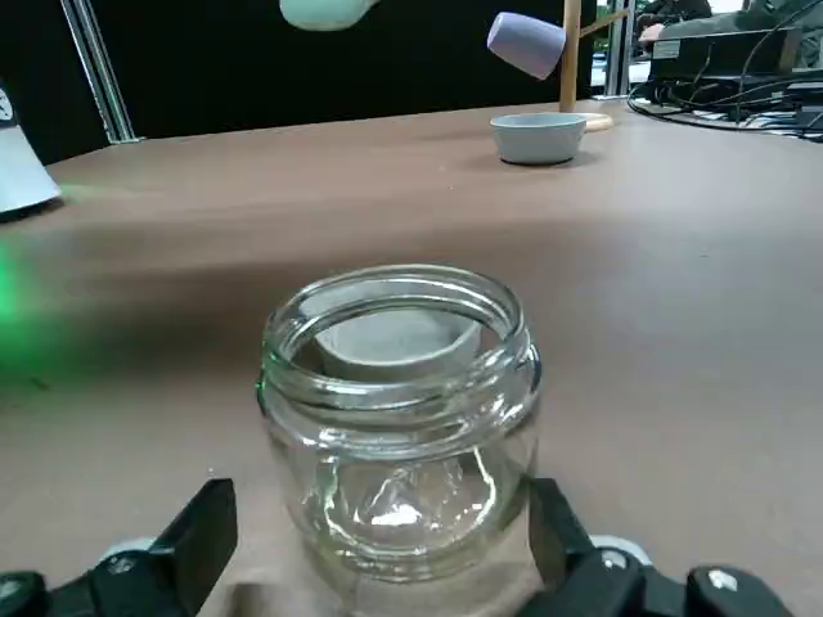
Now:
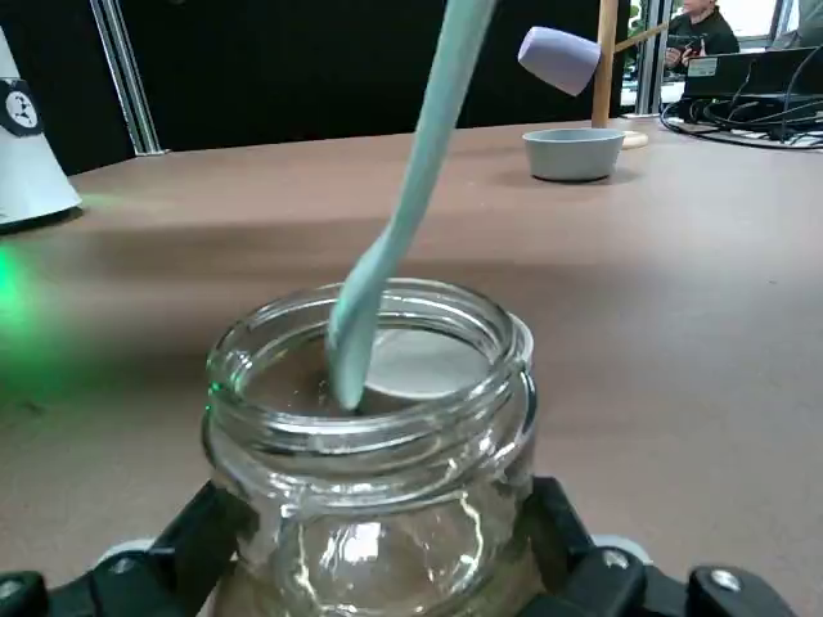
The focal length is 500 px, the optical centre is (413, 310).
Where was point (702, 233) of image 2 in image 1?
[653, 211]
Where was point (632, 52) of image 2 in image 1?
[602, 32]
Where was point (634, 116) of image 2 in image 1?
[603, 97]
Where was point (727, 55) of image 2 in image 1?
[689, 38]
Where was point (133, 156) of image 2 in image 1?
[107, 144]
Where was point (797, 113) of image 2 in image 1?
[753, 95]
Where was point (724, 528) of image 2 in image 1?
[636, 455]
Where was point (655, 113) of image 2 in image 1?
[622, 94]
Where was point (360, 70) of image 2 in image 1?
[334, 54]
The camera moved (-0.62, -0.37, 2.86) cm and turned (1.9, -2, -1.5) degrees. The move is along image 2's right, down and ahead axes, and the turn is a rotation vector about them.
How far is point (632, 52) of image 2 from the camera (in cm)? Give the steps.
In image 1: (602, 32)
Lens distortion: small
With the camera's turn undone = (602, 32) rotated by (-1.9, 2, 1.5) degrees = (626, 55)
Shift in x = 626 - 632 = -6 px, too small to triangulate
Depth ~ 110.5 cm
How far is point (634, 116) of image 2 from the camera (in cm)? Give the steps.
In image 1: (603, 97)
Lens distortion: small
With the camera's turn undone = (603, 97) rotated by (-1.9, 2, 1.5) degrees = (626, 119)
Shift in x = 626 - 634 = -8 px, too small to triangulate
Depth ~ 108.8 cm
